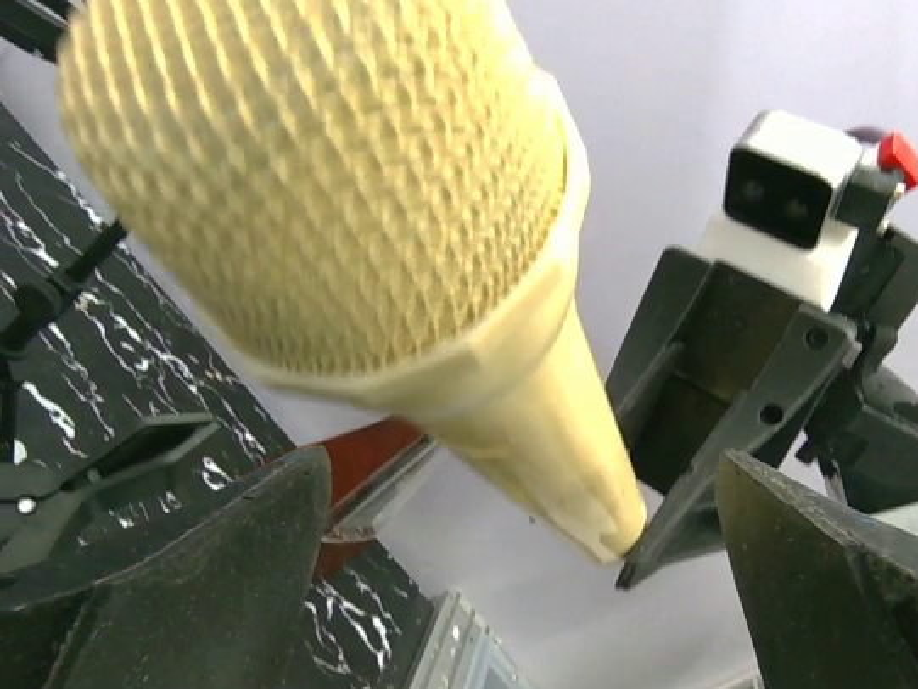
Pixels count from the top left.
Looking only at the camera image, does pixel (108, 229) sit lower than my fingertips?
no
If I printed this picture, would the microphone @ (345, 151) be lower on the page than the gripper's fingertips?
no
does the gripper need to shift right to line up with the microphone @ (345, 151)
no
